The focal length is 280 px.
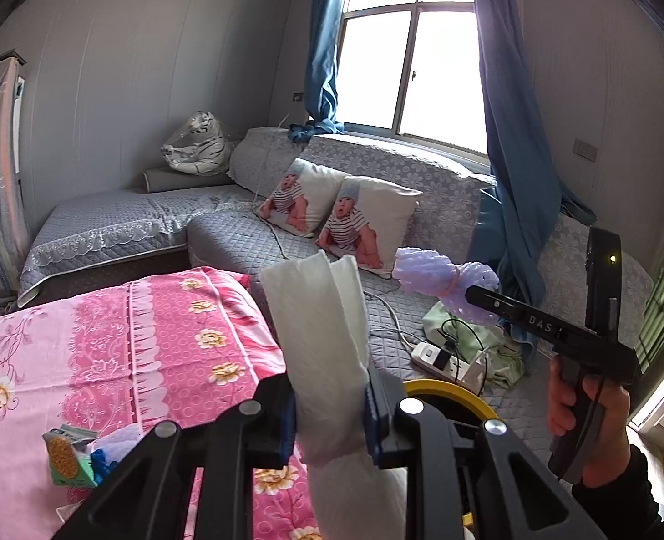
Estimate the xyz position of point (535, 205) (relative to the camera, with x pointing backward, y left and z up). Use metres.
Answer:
(-0.747, -0.689, 0.230)

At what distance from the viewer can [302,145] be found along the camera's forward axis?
166.5cm

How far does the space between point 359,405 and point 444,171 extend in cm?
122.8

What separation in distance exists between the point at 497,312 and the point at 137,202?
75.80 inches

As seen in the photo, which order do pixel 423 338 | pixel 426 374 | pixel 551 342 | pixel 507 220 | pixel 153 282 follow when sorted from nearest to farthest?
1. pixel 551 342
2. pixel 153 282
3. pixel 426 374
4. pixel 423 338
5. pixel 507 220

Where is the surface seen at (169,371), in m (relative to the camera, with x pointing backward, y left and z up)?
(-0.339, 0.237, -0.144)

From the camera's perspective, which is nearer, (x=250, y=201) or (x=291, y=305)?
(x=291, y=305)

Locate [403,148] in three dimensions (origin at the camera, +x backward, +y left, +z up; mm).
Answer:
(-1308, -364, 626)

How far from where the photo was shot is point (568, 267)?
2.425 feet

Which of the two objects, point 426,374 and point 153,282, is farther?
point 426,374

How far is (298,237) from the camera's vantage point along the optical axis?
1.268m

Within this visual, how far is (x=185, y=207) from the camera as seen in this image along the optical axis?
1425 mm

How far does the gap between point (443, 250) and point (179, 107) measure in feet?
7.245

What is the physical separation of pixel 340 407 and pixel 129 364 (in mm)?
406

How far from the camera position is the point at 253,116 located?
2.253m

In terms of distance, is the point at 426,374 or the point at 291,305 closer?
the point at 291,305

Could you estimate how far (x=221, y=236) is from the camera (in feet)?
3.653

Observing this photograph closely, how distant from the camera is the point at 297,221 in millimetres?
1297

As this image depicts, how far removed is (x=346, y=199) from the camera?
1198 millimetres

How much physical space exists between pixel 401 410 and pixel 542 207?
3.300ft

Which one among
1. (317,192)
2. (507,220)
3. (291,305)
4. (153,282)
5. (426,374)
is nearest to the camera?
(291,305)

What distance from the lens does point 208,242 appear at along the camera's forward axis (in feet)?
3.696

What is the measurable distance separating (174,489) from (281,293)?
0.072 m
